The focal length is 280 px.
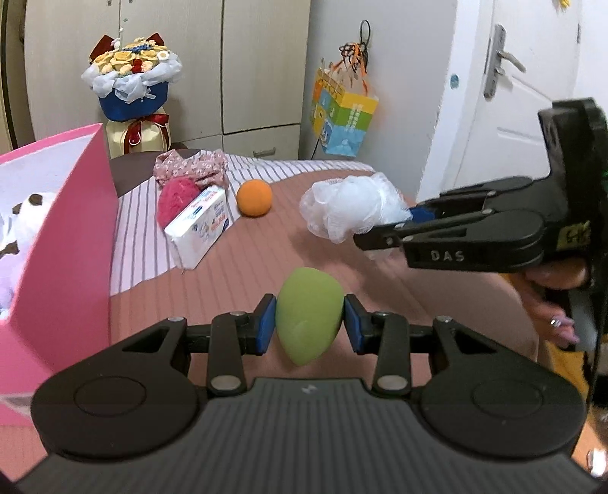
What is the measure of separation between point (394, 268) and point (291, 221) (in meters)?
0.122

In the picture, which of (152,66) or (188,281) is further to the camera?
(152,66)

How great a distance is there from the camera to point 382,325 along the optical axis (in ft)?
0.352

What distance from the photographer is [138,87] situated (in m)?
0.510

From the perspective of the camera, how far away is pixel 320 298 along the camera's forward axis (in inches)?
5.46

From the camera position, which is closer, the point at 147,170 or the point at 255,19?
the point at 147,170

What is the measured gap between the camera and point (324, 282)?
0.477 feet

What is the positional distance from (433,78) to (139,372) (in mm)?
722

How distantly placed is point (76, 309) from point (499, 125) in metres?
0.976

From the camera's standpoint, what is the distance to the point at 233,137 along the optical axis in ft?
3.344

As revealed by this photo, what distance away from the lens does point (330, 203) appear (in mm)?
200

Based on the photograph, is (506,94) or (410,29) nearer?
(410,29)

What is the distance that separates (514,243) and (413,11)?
2.370ft

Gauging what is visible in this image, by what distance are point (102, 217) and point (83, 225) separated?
0.213 ft

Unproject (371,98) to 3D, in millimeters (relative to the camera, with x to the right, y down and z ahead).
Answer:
(174, -366, 688)

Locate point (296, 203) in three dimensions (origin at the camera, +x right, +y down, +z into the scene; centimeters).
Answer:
(-1.3, -3.7, 34.5)

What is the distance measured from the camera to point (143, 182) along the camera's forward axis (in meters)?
0.351

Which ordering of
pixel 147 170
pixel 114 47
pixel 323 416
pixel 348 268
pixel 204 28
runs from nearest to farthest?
pixel 323 416 → pixel 348 268 → pixel 147 170 → pixel 114 47 → pixel 204 28

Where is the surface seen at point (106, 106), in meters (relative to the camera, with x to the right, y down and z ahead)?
(-0.497, -0.318, 0.520)

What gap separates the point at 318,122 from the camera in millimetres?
844

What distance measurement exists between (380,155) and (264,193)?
0.578 m

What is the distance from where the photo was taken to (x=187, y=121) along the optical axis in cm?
88.2

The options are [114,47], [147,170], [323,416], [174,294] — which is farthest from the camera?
[114,47]
